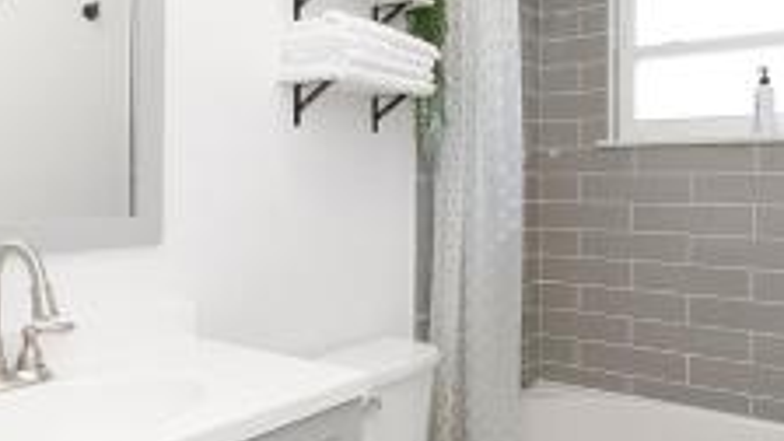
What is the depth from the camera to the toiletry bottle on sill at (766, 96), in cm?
232.6
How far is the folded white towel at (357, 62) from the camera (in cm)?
167.1
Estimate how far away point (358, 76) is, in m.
1.66
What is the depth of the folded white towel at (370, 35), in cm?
165.6
